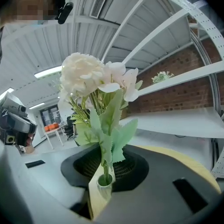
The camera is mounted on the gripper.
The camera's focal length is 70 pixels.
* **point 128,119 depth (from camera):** 1.302 m
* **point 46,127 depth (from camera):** 1.952 m
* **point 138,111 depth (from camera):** 1.605 m
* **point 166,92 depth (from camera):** 0.906 m
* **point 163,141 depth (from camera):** 0.887 m
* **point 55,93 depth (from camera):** 3.401 m
